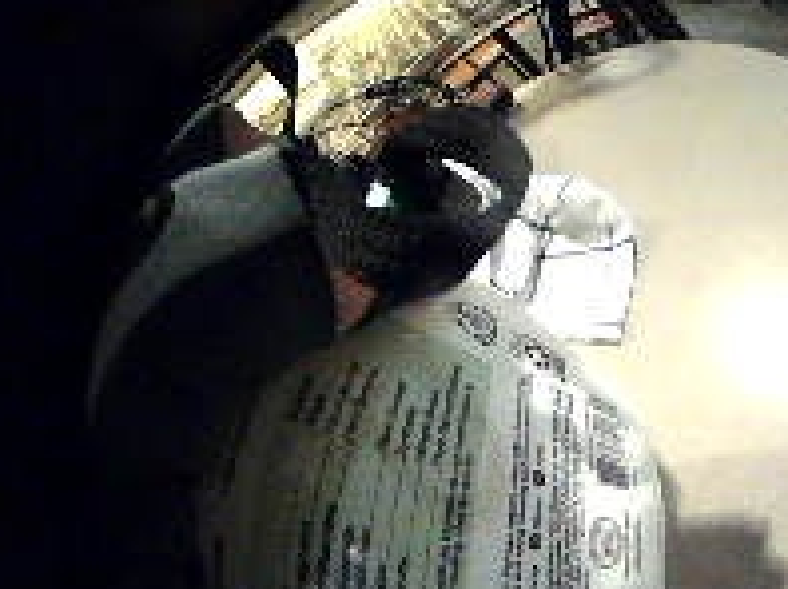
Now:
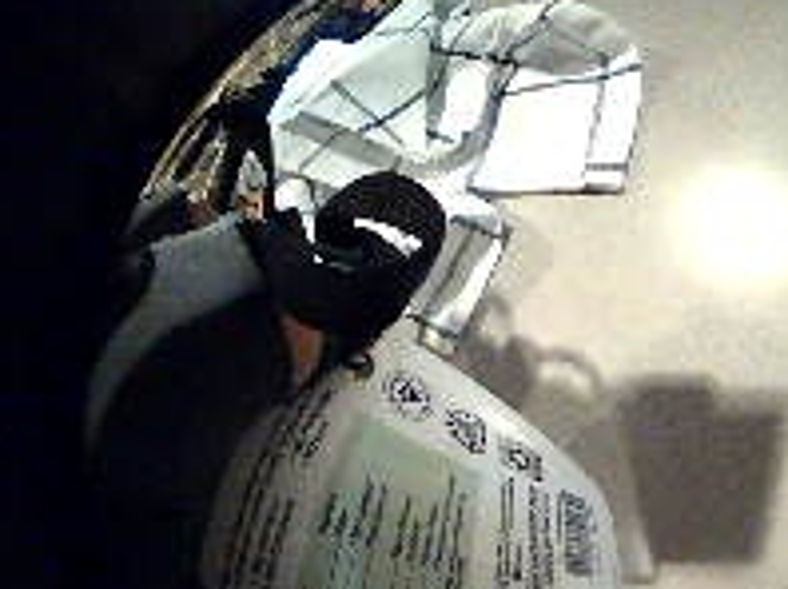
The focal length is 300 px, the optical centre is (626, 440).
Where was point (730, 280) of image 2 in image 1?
[696, 408]
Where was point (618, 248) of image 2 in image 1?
[615, 387]
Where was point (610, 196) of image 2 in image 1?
[611, 347]
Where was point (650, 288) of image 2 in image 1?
[637, 417]
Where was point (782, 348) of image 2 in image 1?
[743, 461]
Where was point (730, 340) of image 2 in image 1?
[698, 456]
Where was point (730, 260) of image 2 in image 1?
[696, 393]
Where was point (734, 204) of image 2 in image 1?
[699, 348]
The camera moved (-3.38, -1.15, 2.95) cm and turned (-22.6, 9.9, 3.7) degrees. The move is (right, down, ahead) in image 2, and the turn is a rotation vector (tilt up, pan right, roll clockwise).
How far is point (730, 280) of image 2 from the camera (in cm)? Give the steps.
Match in image 1: (696, 408)
Lens distortion: too large to triangulate
Depth by eye ≈ 10.8 cm
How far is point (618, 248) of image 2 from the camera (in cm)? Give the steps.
Match in image 1: (615, 387)
Lens distortion: too large to triangulate
Depth by eye ≈ 10.9 cm
